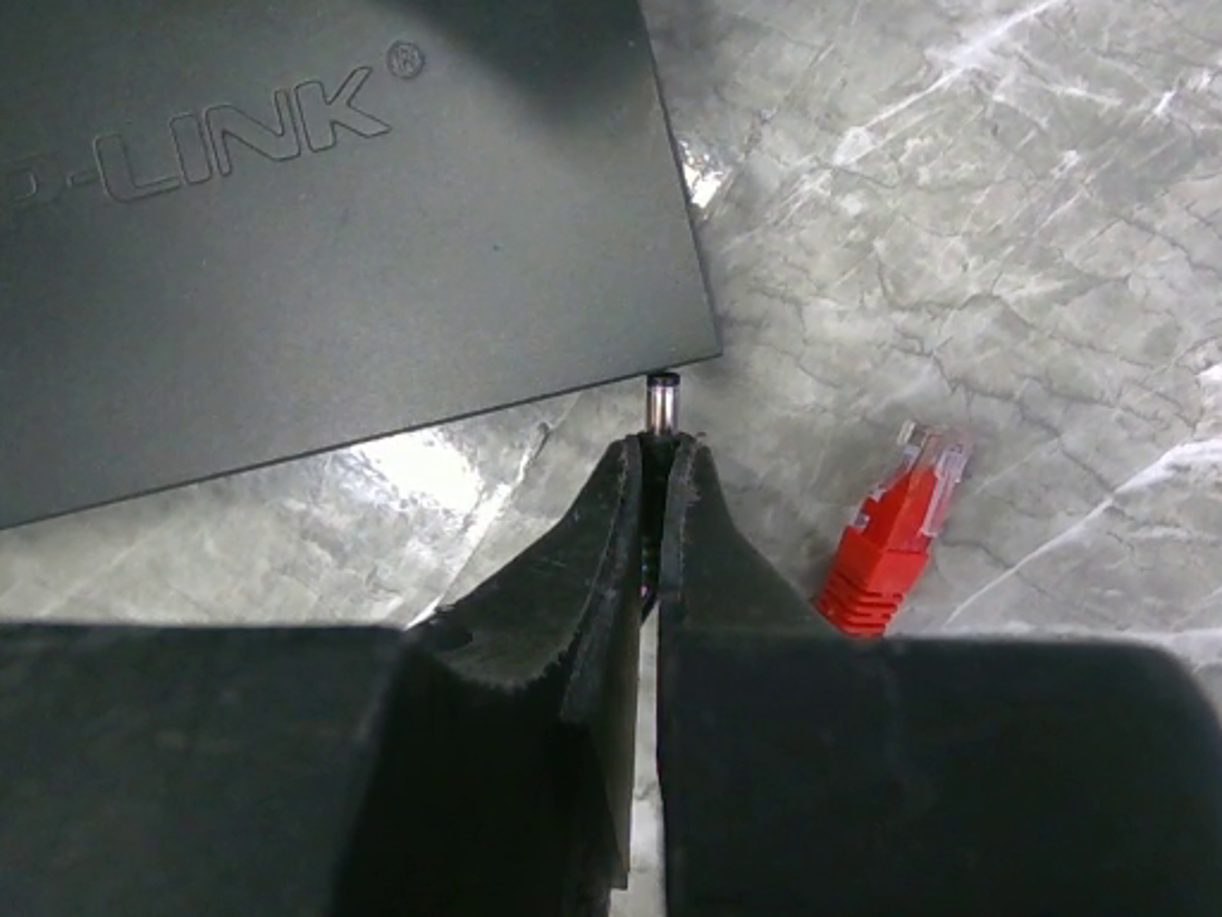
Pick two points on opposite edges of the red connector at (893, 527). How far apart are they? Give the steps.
Physical size ≈ 1.4 cm
Opposite edges: (861, 508), (931, 549)
Apparent size = √((931 - 861)² + (549 - 508)²) = 81 px
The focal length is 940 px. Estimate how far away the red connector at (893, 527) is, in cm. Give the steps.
Depth = focal length × physical size / apparent size = 940 × 1.4 / 81 = 16.2 cm
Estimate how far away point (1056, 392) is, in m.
0.162
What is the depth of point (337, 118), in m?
0.146
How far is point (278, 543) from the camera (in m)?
0.169
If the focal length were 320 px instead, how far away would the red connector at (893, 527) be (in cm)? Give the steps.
Depth = focal length × physical size / apparent size = 320 × 1.4 / 81 = 5.5 cm
